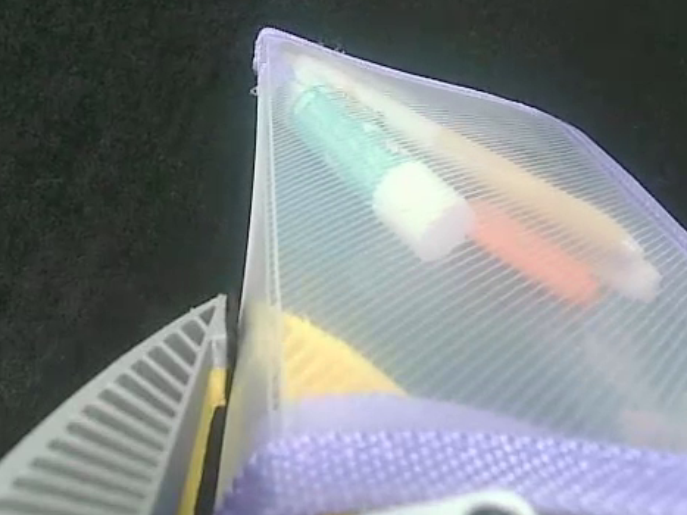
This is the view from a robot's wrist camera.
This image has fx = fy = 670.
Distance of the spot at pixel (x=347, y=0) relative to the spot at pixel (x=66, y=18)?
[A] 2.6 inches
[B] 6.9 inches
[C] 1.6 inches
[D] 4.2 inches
D

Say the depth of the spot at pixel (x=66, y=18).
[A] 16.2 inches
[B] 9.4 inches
B

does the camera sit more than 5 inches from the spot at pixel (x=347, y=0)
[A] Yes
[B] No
A

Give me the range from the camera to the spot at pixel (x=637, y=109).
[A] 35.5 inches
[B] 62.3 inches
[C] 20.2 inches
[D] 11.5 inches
D

